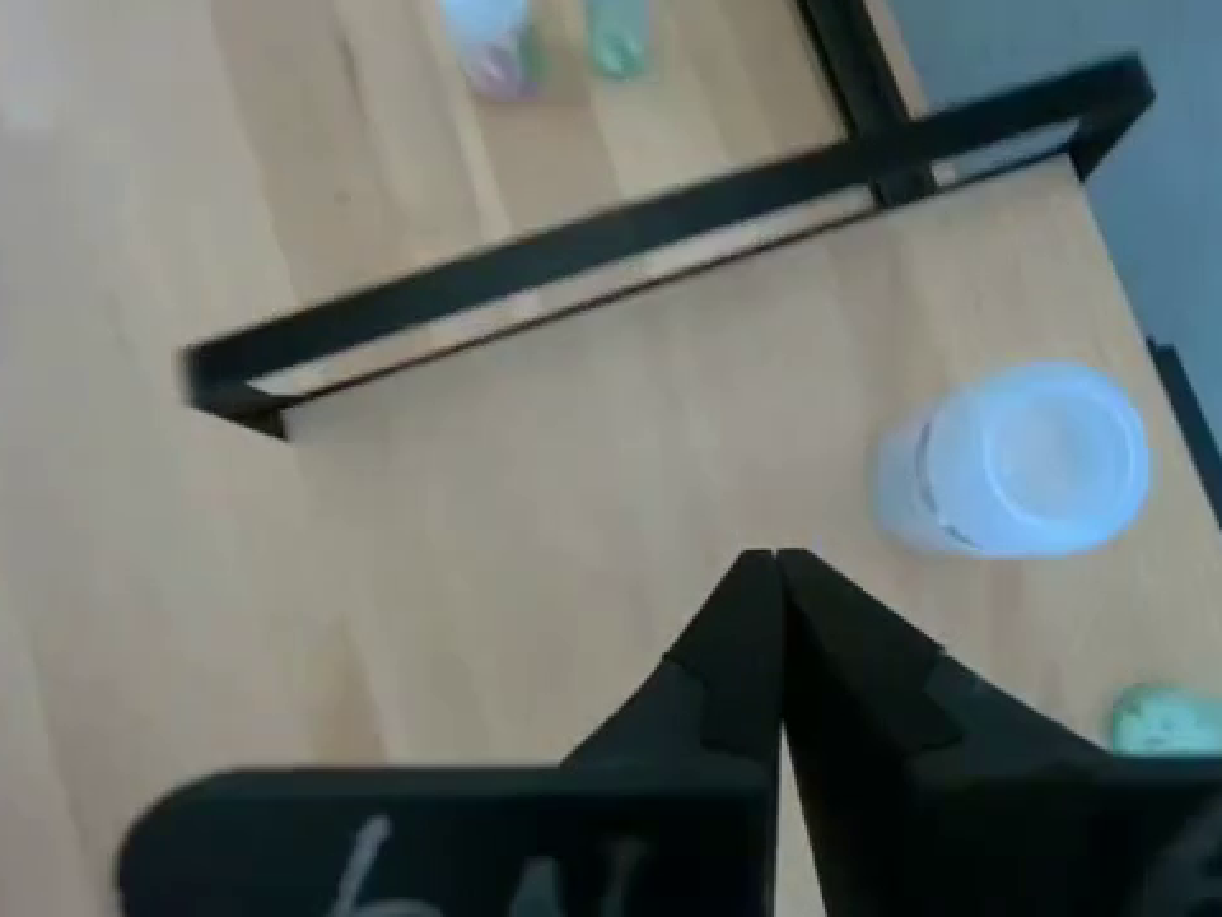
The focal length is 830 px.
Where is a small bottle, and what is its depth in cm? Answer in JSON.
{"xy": [500, 62], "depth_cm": 32.4}
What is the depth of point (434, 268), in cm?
15.9
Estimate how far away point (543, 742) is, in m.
0.18
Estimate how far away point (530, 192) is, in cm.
34.7
